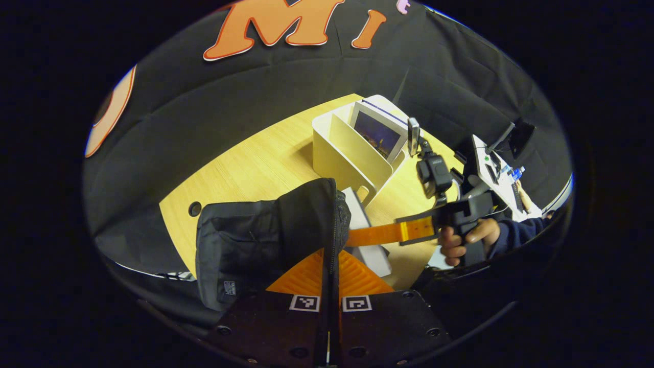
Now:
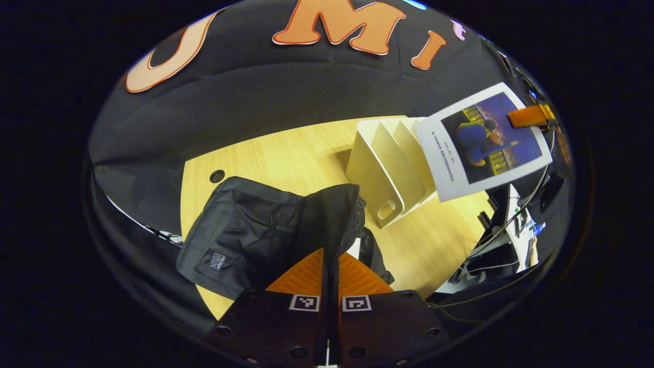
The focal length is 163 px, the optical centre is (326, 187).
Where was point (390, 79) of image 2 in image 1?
[332, 65]
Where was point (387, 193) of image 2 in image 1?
[357, 180]
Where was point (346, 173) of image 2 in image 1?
[313, 167]
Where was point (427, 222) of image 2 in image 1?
[402, 192]
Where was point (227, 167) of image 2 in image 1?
[200, 197]
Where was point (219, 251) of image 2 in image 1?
[227, 278]
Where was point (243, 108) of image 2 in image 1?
[195, 133]
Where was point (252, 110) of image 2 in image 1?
[204, 132]
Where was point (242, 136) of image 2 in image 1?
[203, 159]
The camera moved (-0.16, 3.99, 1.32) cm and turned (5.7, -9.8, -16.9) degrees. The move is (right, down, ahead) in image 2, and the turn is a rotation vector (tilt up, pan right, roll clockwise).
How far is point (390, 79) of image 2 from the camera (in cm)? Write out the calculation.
Match in image 1: (332, 65)
Lens distortion: too large to triangulate
Depth by eye ≈ 49.4 cm
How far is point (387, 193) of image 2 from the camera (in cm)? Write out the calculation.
Match in image 1: (357, 180)
Lens distortion: small
With the camera's turn undone = (357, 180) rotated by (-5.7, 9.8, 16.9) degrees = (385, 210)
Parallax in y = 210 - 193 = 17 px
Pixels from centre = 210 - 187 = 23 px
Depth = (focal length × move down - pixels from centre × move ahead) / parallax = (163 × 3.99 - 23 × 1.32) / 17 = (650.37 - 30.36) / 17 = 620.01 / 17 = 36.5 cm
